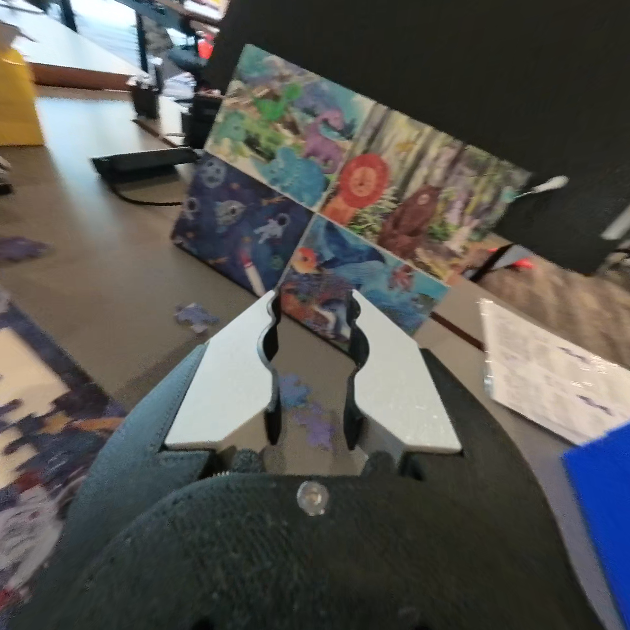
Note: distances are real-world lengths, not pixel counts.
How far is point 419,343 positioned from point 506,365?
126 millimetres

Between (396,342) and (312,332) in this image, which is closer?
(396,342)

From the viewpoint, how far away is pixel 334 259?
0.898 feet

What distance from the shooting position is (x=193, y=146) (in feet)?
1.724

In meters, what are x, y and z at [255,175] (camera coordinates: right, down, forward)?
(-0.063, -0.149, 0.283)

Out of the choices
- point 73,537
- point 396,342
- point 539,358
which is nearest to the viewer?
point 73,537

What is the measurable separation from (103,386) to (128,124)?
21.95 inches

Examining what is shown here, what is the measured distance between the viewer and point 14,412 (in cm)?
17.1

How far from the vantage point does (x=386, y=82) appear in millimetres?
252

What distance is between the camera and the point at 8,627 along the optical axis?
120mm

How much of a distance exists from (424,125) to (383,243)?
0.347ft

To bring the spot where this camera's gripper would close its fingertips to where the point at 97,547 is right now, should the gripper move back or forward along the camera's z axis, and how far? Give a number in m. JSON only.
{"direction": "back", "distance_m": 0.106}

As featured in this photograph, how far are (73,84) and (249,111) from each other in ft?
1.936

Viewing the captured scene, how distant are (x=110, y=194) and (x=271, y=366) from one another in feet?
1.069

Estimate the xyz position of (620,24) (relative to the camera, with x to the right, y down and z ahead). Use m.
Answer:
(0.228, -0.217, 0.197)

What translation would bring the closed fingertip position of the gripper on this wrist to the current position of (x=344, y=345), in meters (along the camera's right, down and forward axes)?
(0.032, 0.047, 0.130)

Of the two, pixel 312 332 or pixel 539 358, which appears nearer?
pixel 312 332

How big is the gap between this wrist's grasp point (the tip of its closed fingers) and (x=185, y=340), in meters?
0.153

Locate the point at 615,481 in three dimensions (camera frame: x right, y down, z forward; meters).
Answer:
(0.257, 0.143, 0.227)

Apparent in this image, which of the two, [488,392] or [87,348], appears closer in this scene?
[87,348]

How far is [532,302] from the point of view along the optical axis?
2.085 m

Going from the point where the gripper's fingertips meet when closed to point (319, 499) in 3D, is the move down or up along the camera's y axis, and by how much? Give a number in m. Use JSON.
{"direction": "down", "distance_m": 0.051}

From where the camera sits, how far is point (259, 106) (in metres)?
0.272

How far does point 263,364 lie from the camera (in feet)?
0.282

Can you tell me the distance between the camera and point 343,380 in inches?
10.39

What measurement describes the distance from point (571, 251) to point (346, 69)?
275mm

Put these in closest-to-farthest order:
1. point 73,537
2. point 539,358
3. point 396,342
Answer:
point 73,537 → point 396,342 → point 539,358
